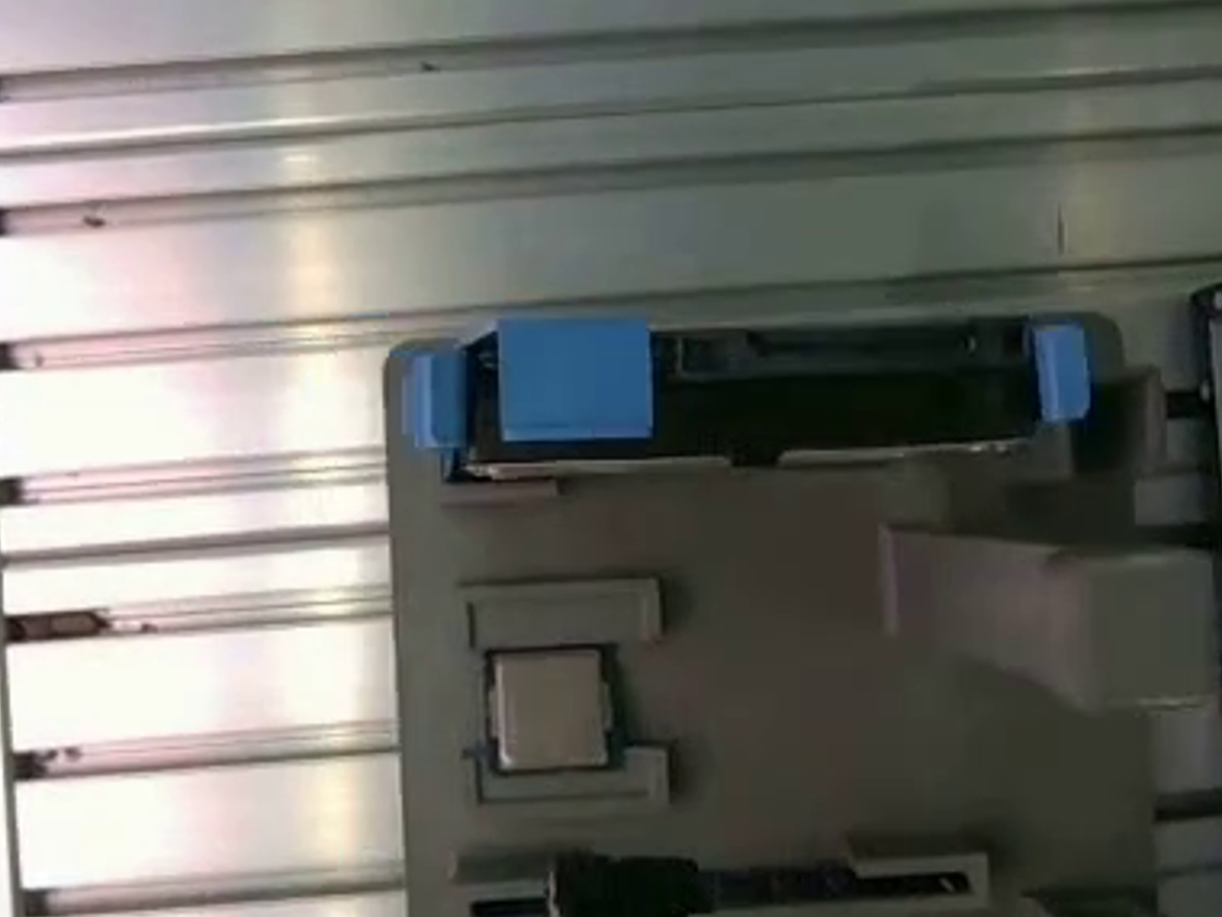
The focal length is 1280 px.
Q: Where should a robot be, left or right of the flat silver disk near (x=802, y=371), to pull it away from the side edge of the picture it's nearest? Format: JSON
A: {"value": "left"}
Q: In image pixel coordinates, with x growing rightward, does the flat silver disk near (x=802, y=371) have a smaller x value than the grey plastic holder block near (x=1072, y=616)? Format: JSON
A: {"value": "yes"}
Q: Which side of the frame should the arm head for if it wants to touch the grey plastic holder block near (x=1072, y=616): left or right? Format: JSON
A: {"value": "right"}
